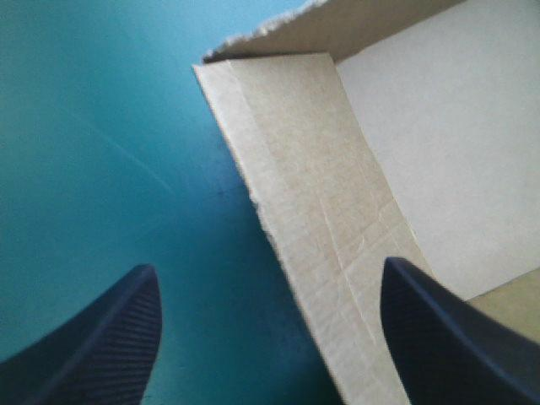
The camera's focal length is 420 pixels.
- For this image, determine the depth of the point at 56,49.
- 278 millimetres
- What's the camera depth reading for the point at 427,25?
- 272 millimetres
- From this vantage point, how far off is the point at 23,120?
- 281 millimetres
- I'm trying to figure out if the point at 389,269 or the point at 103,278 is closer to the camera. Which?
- the point at 389,269
